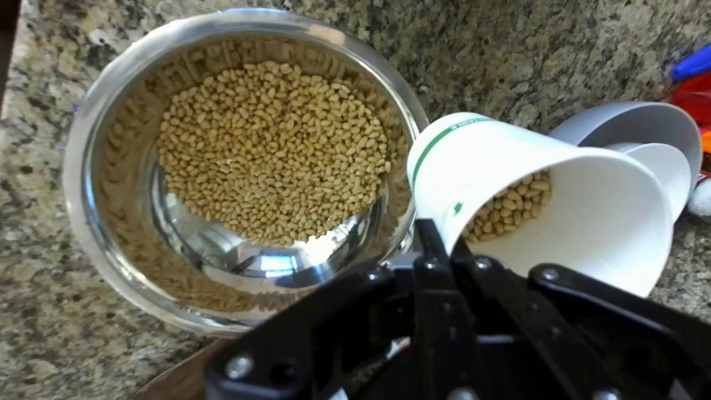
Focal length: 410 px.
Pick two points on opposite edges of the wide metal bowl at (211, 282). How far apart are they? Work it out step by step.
Actual span ≈ 23.1 cm
Edges: (79, 239), (402, 79)
Apparent span = √((402 - 79)² + (239 - 79)²) = 360 px
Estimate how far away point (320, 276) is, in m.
0.32
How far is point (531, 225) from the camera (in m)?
0.21
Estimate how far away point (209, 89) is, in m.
0.29
